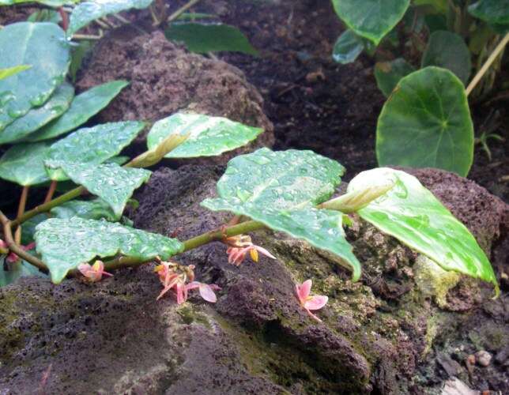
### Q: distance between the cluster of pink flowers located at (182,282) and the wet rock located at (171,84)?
~395 millimeters

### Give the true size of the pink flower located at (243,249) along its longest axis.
~39 millimeters

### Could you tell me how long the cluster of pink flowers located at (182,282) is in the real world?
~49 millimeters

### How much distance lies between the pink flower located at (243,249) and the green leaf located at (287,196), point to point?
~62 millimeters

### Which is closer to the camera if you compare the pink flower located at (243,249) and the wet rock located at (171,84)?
the pink flower

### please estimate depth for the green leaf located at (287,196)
~572 millimeters

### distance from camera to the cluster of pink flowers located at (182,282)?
~589 millimeters

